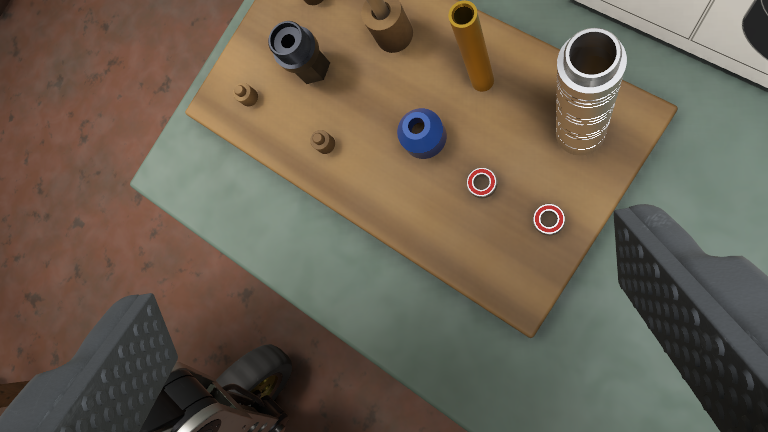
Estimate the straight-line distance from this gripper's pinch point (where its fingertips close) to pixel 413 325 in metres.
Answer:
0.197

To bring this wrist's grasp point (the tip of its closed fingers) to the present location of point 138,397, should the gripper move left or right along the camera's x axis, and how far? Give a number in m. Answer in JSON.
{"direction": "left", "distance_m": 0.054}

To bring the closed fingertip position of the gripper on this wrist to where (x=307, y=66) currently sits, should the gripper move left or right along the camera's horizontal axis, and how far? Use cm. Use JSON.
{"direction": "left", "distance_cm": 4.2}

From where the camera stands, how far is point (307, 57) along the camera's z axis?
0.340m

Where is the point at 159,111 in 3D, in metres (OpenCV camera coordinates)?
(-0.514, -0.239, 1.425)

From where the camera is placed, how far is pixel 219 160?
390 millimetres

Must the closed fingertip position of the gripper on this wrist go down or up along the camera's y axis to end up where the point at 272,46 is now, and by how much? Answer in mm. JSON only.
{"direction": "up", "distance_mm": 108}

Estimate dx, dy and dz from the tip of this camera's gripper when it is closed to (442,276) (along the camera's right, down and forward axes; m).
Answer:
(0.031, 0.015, 0.181)

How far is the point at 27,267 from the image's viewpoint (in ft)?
4.772

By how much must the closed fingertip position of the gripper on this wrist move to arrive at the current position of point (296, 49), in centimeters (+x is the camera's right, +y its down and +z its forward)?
(-4.6, -10.5, 17.8)

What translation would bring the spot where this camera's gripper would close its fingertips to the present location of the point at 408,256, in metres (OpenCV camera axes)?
(0.013, 0.005, 0.188)

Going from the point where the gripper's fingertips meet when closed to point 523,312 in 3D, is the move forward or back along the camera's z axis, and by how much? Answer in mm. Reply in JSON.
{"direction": "forward", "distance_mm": 168}

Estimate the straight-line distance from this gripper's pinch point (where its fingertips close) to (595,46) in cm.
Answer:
14.6

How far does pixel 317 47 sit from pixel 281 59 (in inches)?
0.84

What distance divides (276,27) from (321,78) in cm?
4.3

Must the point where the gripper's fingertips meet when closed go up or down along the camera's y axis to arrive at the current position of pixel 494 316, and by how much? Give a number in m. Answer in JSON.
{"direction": "down", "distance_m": 0.036}

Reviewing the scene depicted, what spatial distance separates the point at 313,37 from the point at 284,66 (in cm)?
2.2

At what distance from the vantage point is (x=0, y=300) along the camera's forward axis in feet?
4.790

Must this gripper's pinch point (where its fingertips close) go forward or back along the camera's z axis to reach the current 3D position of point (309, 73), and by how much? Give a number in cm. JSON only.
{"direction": "forward", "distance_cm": 20.5}

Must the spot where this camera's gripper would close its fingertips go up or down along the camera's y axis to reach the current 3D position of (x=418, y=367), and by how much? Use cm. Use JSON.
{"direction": "down", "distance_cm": 6.5}
